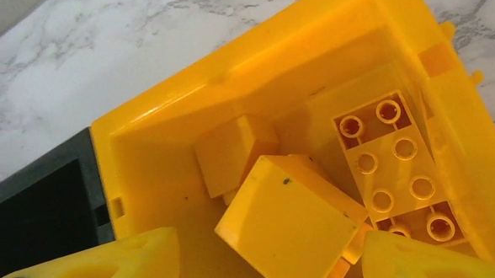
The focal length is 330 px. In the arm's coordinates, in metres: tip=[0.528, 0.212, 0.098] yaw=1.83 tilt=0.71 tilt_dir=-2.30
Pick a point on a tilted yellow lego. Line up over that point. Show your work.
Tilted yellow lego: at (290, 237)
Where the gripper would land: (301, 232)
Error right in the image ≈ -0.004 m
Error up in the image ≈ -0.002 m
Image right, in the arm's axes = (cos(yaw), sin(yaw)) = (cos(1.83), sin(1.83)) = (-0.256, 0.967)
Image up, in the arm's axes = (-sin(yaw), cos(yaw)) = (-0.967, -0.256)
Move = error right × image right + error up × image up = -0.004 × (-0.256, 0.967) + (-0.002) × (-0.967, -0.256) = (0.003, -0.003) m
New position = tip + move = (0.528, 0.212) + (0.003, -0.003) = (0.531, 0.209) m
Distance to move = √(0.003² + (-0.003)²) = 0.004 m
Lined up before moving (within 0.02 m)? 0.004 < 0.02, so yes
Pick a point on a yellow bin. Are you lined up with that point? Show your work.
Yellow bin: at (152, 158)
Where the gripper would land: (301, 232)
Error right in the image ≈ -0.058 m
Error up in the image ≈ 0.026 m
Image right, in the arm's axes = (cos(yaw), sin(yaw)) = (cos(1.83), sin(1.83)) = (-0.256, 0.967)
Image up, in the arm's axes = (-sin(yaw), cos(yaw)) = (-0.967, -0.256)
Move = error right × image right + error up × image up = -0.058 × (-0.256, 0.967) + 0.026 × (-0.967, -0.256) = (-0.010, -0.063) m
New position = tip + move = (0.528, 0.212) + (-0.010, -0.063) = (0.518, 0.149) m
Distance to move = √((-0.010)² + (-0.063)²) = 0.064 m
Lined up (within 0.02 m)? 0.064 ≥ 0.02, so no
